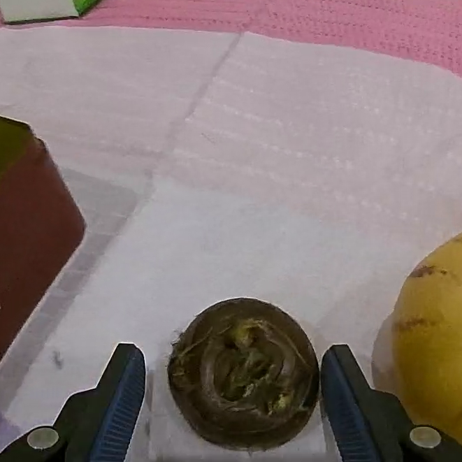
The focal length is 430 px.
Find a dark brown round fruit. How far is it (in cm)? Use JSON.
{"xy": [243, 374], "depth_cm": 10.8}
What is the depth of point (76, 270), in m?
0.158
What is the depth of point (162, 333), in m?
0.141
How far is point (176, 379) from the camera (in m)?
0.114
